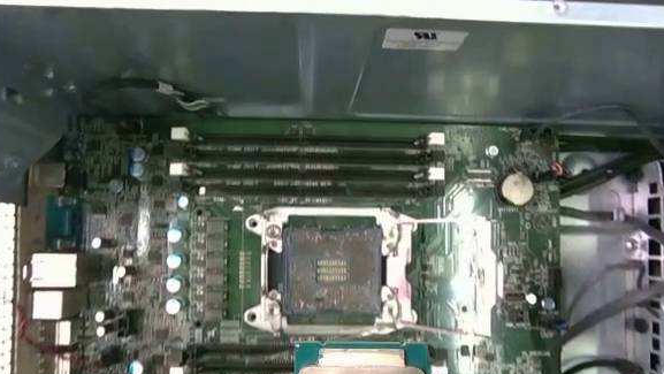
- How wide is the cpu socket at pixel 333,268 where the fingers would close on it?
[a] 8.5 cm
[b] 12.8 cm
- a
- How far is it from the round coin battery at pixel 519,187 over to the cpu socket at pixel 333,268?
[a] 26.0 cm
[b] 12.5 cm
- b
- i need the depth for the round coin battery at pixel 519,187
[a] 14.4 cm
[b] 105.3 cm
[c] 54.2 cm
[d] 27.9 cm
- d
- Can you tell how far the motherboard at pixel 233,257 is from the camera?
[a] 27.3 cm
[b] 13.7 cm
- a
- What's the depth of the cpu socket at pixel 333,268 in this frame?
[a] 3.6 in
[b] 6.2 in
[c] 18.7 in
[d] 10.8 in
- d
